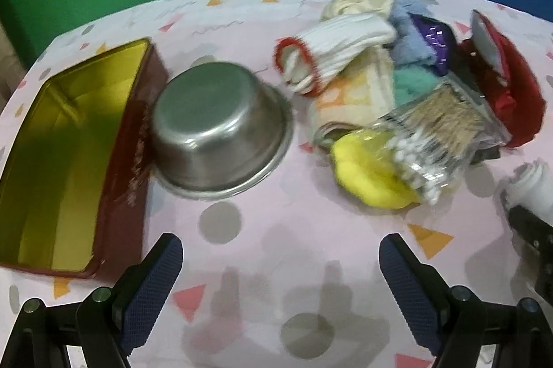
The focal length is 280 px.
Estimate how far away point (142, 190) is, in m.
0.197
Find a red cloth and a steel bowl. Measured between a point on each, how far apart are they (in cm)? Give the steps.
Red cloth: pixel (515, 100), depth ≈ 15.3 cm
Steel bowl: pixel (221, 126), depth ≈ 18.2 cm
Difference in the image plane ≈ 22.3 cm
Depth difference = 18.2 - 15.3 = 2.9 cm
Distance = sqrt(difference in the image plane^2 + depth difference^2) = sqrt(22.3^2 + 2.9^2) = 22.5 cm
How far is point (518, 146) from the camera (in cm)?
18.0
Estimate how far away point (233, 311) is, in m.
0.153
